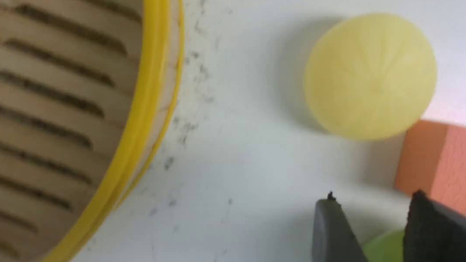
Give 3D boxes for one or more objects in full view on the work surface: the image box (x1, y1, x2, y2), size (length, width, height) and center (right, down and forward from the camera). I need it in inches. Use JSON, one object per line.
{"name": "yellow plastic cup", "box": [303, 13, 437, 140], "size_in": [2.0, 2.0, 1.5], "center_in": [2.3, -0.9, 7.2]}

